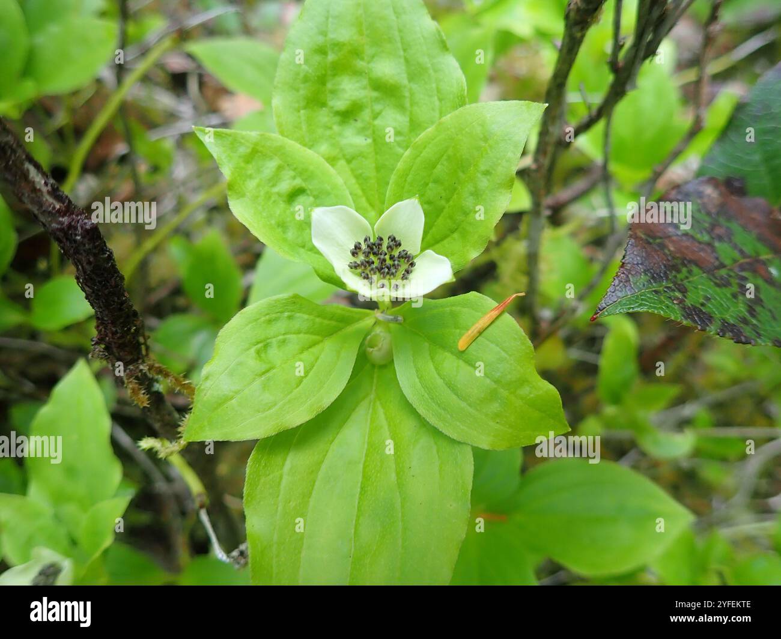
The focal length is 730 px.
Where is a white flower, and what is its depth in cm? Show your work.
Position in the image: (380, 251)
Edges: (312, 225), (452, 278)
Size in pixels = sqrt((452 - 312)**2 + (278 - 225)**2) = 150 px
Real size ~ 2.4 cm
Distance = focal length * real size / size in pixels = 730 * 2.4 / 150 = 11.7 cm
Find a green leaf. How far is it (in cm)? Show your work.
Position in the image: (358, 493)
Edges: (247, 534), (469, 451)
Size in pixels = sqrt((469 - 247)**2 + (534 - 451)**2) = 237 px
Real size ~ 3.7 cm
Distance = focal length * real size / size in pixels = 730 * 3.7 / 237 = 11.4 cm
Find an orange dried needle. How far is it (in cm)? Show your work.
Position in the image: (485, 322)
Edges: (458, 347), (525, 293)
Size in pixels = sqrt((525 - 458)**2 + (347 - 293)**2) = 86 px
Real size ~ 1.3 cm
Distance = focal length * real size / size in pixels = 730 * 1.3 / 86 = 11.0 cm
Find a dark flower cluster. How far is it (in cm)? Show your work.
Position in the image: (381, 260)
Edges: (350, 254), (414, 264)
Size in pixels = sqrt((414 - 350)**2 + (264 - 254)**2) = 65 px
Real size ~ 1.1 cm
Distance = focal length * real size / size in pixels = 730 * 1.1 / 65 = 12.4 cm
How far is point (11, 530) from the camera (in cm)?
13.5
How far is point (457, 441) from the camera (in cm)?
11.4
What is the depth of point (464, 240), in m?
0.12
